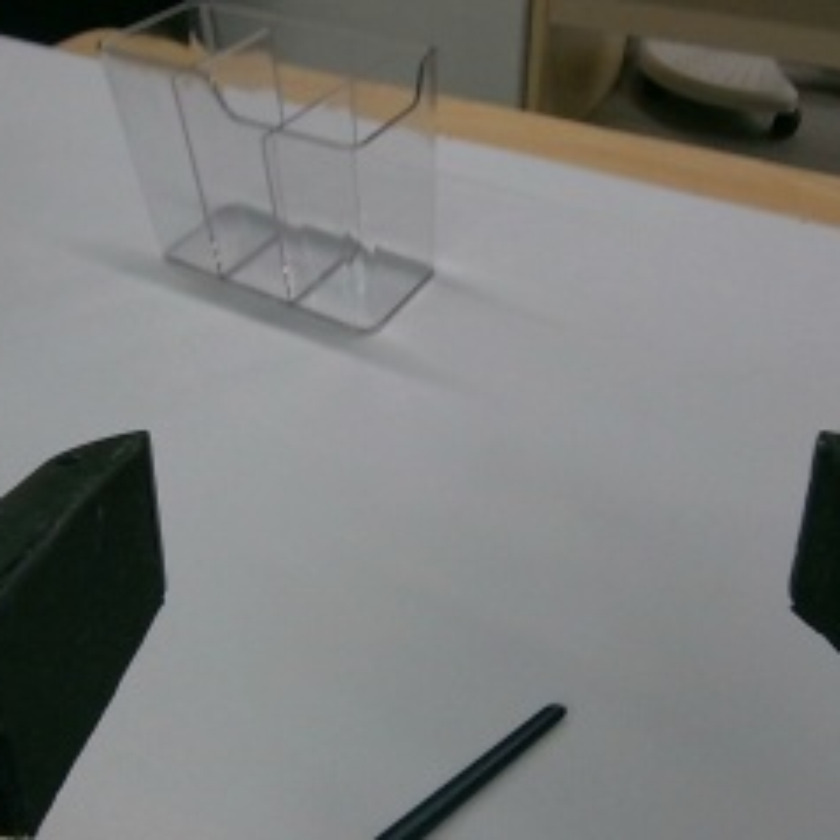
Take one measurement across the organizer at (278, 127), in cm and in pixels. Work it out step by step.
Real span ~ 13.3 cm
Edge pixels: (134, 160), (435, 171)
Span in the image = sqrt((435 - 134)**2 + (171 - 160)**2) = 301 px
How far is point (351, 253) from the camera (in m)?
0.297
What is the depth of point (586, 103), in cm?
175.1
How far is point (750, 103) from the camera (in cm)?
164.0
